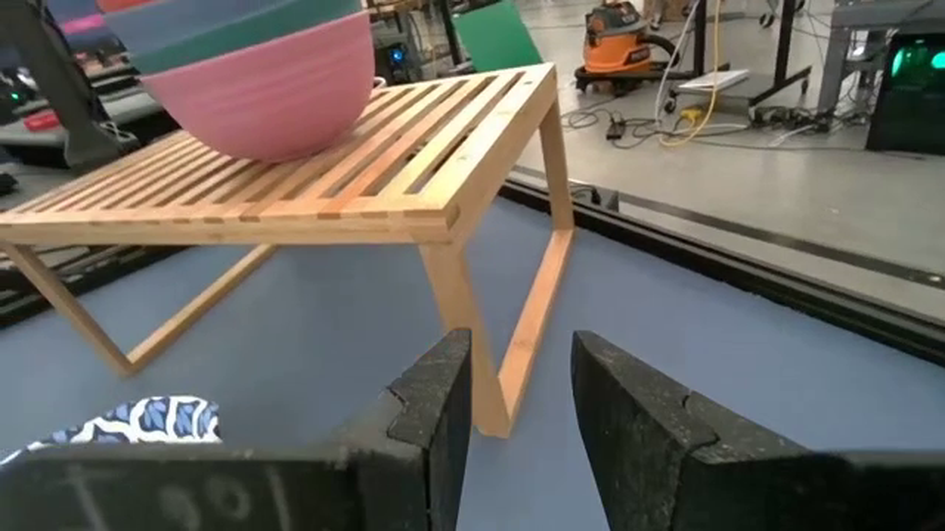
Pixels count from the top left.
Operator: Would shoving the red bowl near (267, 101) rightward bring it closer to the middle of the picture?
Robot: yes
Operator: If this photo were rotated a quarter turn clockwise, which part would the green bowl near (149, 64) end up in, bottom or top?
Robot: top
